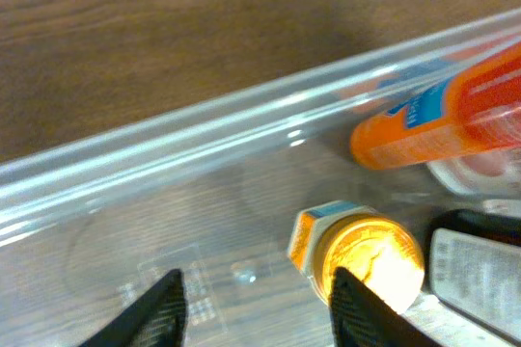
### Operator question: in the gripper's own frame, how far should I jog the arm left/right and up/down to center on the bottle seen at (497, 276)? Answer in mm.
It's 99 millimeters to the right and 23 millimeters down in the gripper's frame.

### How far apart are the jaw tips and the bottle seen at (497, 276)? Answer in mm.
Around 106 millimeters to the bottle seen at (497, 276).

